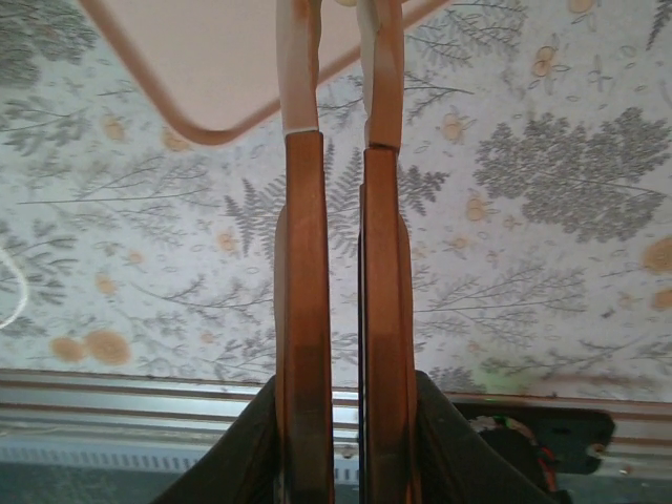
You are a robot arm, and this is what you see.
**Which is further off, the spot at (296, 193) or the spot at (449, 383)? Answer in a sentence.**
It would be the spot at (449, 383).

**Which is closest to the camera between the spot at (344, 91) and the spot at (215, 312)? Answer in a sentence.**
The spot at (344, 91) is in front.

**What's the distance between the spot at (344, 91) and the spot at (296, 193)? [millimetres] Tell me briefly.**
About 202 millimetres apart.

**Depth estimate for the spot at (303, 345), please. [millimetres] Tell me briefly.**
71 millimetres from the camera.

**Is the gap between the camera and the spot at (624, 125) smaller than 100 millimetres? True or false?**
false

**Tell me the distance from the camera to the spot at (632, 452). [millimetres] Answer in a sentence.**
The depth is 369 millimetres.

